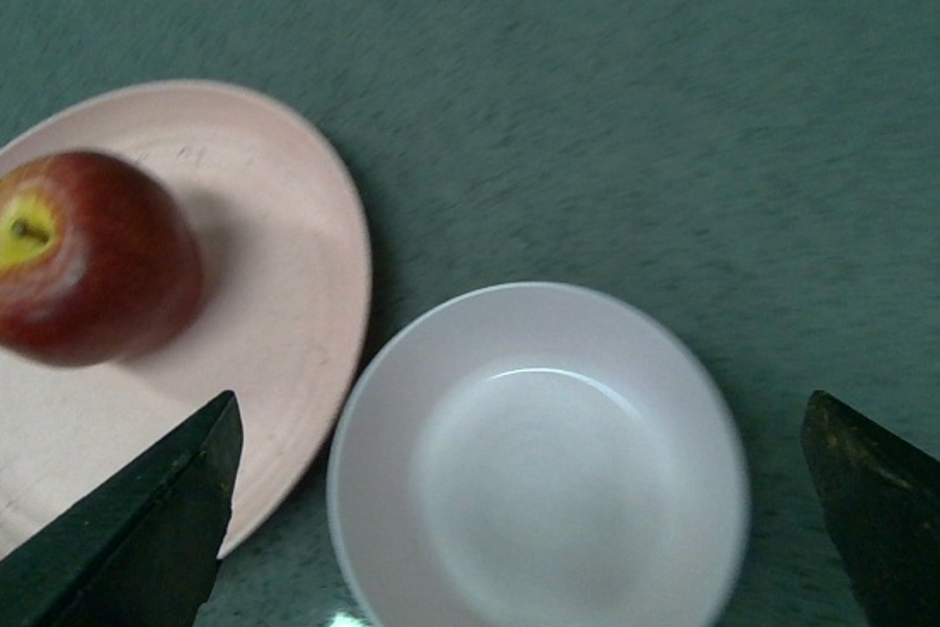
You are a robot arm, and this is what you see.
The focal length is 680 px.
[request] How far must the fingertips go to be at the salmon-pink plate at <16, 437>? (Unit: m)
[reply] 0.26
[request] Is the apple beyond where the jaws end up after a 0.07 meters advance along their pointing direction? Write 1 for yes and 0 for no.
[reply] 1
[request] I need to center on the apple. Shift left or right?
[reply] left
